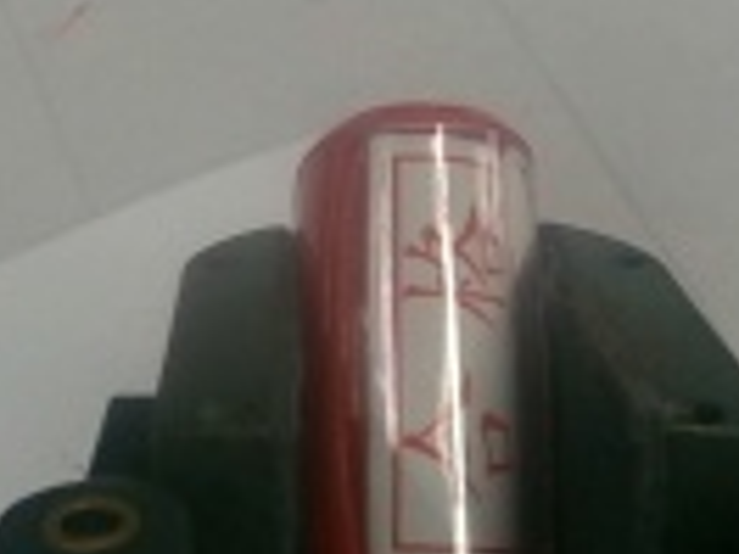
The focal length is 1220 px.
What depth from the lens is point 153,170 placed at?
0.726 feet

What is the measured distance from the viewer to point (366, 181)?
9.7cm

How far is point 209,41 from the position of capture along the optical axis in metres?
0.236

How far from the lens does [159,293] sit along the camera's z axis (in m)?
0.208

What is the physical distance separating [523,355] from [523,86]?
0.496 ft

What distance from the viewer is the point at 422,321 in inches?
3.62

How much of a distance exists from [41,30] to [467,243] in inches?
6.43

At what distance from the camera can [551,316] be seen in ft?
0.307

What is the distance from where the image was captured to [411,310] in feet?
0.303

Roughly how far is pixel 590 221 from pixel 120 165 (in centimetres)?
8.6

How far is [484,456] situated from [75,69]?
6.45 inches

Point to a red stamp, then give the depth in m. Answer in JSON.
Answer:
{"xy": [422, 394], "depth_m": 0.090}

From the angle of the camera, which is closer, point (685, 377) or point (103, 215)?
point (685, 377)

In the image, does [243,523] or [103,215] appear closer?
[243,523]

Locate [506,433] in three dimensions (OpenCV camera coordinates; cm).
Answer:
(1.0, 1.2, 9.1)

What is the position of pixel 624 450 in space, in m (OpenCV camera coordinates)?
(0.016, 0.011, 0.078)

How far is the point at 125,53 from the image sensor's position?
233 millimetres
